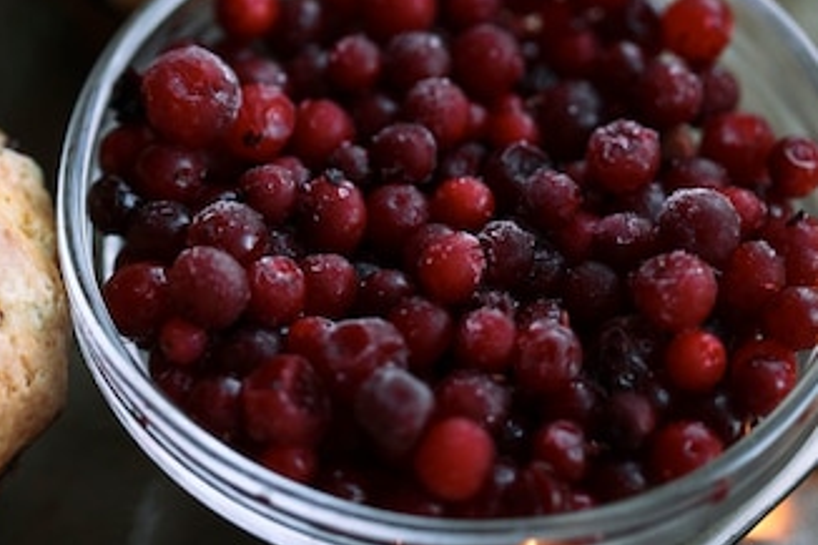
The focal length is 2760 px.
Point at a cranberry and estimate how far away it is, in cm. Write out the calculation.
Position in the image: (191, 96)
Opposite edges: (166, 51), (217, 141)
Span in the image = sqrt((217 - 166)^2 + (141 - 51)^2) = 103 px
Physical span ≈ 1.2 cm
Depth = focal length * physical span / span in the image = 2760 * 1.2 / 103 = 32.2 cm
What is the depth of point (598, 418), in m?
0.297
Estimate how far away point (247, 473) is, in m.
0.293
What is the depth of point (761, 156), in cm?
32.1
